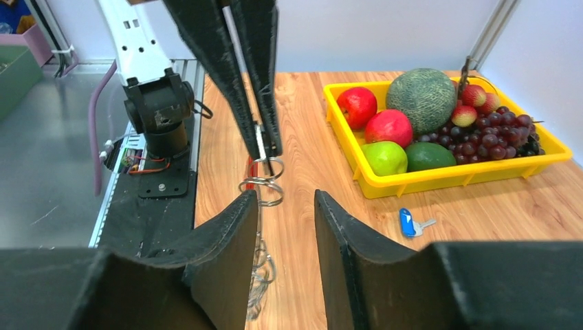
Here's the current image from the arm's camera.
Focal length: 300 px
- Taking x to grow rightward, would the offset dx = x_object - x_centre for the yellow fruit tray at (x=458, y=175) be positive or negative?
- positive
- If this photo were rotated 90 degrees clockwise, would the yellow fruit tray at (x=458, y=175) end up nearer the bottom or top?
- bottom
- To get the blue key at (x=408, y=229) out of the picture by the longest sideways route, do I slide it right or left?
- left
